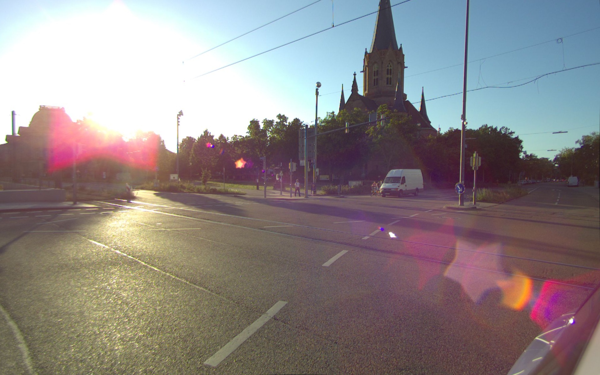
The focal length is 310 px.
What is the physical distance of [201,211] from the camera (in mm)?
13358

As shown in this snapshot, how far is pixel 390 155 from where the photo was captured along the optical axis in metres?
46.7

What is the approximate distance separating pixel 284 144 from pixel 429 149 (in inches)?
1309

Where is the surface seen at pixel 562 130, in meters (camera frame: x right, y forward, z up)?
(37.60, 43.81, 7.24)

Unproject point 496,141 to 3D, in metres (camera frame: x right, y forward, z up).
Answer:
(45.96, 71.19, 9.43)

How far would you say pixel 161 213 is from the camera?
12263mm

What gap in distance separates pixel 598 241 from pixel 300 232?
769cm

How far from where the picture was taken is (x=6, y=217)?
1012 cm

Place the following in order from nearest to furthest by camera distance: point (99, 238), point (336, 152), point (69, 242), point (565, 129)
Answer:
point (69, 242), point (99, 238), point (565, 129), point (336, 152)

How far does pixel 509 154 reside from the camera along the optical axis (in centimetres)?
7171

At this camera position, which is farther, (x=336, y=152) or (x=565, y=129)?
(x=336, y=152)

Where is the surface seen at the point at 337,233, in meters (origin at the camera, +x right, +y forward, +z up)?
(1.14, 8.57, -1.32)

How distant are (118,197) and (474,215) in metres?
20.9

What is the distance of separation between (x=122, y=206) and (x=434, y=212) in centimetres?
1476

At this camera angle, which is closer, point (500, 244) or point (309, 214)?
point (500, 244)

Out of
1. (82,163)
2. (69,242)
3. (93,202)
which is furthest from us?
(82,163)

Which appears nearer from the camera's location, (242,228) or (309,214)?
(242,228)

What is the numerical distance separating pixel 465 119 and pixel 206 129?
29.4 m

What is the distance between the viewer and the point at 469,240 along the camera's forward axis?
7826mm

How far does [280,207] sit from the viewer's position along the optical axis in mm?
15501

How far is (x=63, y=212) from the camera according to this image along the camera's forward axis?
11681mm

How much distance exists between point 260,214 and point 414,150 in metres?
44.0

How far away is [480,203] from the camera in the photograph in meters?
19.9
